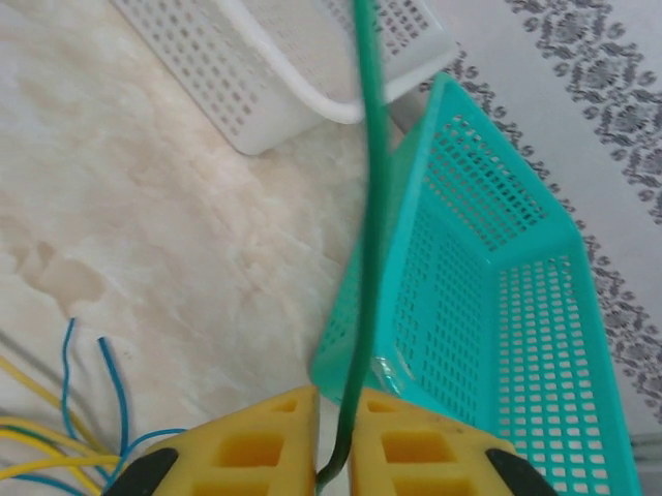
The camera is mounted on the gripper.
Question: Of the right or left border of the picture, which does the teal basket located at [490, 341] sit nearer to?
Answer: Right.

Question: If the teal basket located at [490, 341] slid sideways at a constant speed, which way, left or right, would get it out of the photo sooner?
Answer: Right.

